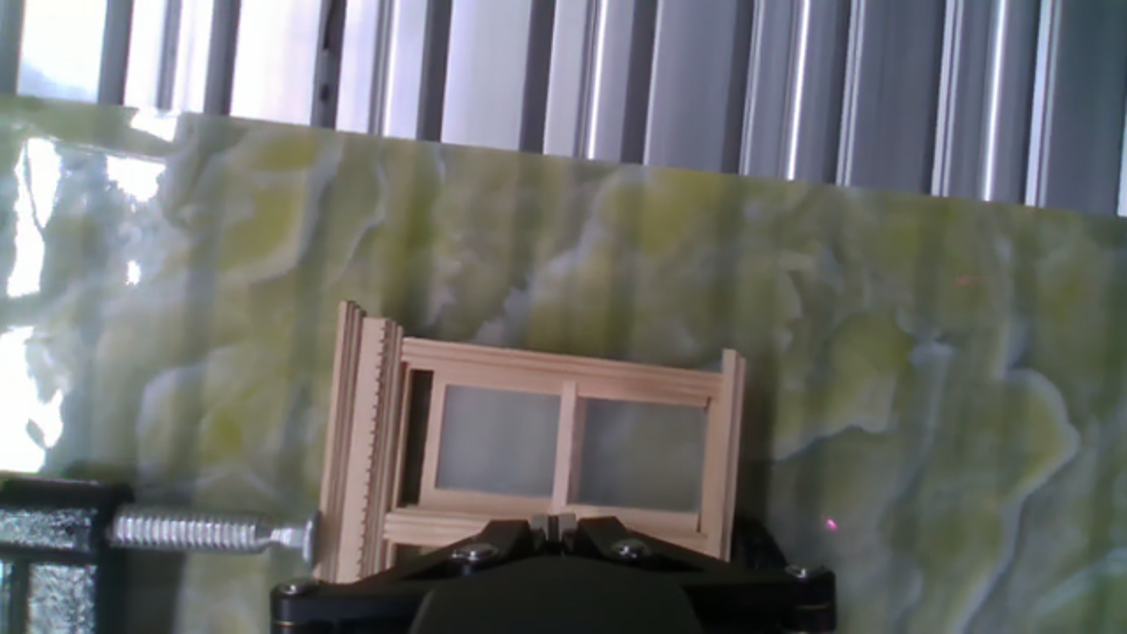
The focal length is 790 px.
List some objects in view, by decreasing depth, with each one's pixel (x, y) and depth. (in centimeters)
1. wooden miniature cabinet: [428, 444]; 29.7 cm
2. black metal clamp: [64, 545]; 26.9 cm

